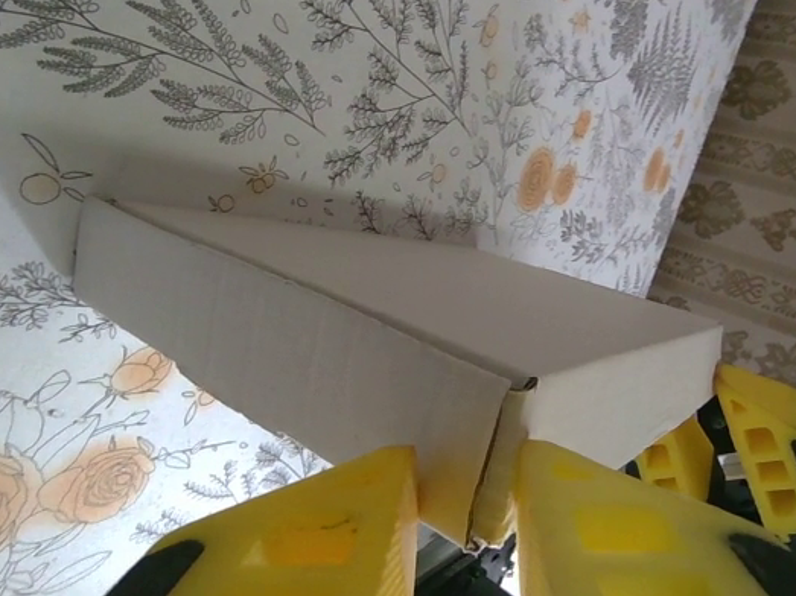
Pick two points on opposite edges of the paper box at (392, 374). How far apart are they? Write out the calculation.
Real size ~ 15.5 cm
Endpoints: (74, 283), (643, 447)
Size in pixels = sqrt((643 - 74)**2 + (447 - 283)**2) = 592 px
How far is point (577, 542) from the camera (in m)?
0.063
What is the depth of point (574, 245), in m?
0.434
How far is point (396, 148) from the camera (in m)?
0.243
